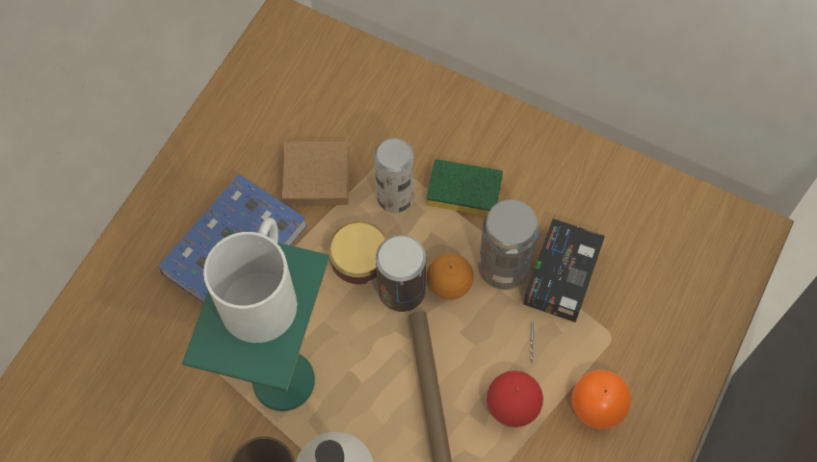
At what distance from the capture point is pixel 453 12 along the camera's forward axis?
1.806 meters

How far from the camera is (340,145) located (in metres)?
1.648

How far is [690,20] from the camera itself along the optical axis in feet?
5.063

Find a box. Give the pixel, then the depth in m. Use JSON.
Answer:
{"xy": [564, 269], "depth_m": 1.547}

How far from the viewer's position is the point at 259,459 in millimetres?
1466

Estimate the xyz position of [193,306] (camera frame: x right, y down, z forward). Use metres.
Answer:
(-0.301, 0.106, 1.574)

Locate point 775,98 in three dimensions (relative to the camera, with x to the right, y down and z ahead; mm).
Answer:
(519, -187, 1595)

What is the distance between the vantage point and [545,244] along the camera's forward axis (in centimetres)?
156.3

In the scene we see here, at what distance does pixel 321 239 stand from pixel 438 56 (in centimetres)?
48.7

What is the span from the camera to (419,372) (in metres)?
1.508

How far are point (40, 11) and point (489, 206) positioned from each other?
1447 mm

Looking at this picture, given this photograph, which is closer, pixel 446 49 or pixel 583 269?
pixel 583 269

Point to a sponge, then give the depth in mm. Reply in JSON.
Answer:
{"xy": [463, 187], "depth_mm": 1617}

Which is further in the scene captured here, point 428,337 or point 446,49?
point 446,49

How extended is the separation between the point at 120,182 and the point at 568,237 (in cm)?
118.1

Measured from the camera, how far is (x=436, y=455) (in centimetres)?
145.7

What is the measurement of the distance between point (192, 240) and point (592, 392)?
589 millimetres

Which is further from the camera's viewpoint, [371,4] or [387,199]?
[371,4]

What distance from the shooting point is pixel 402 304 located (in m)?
1.534
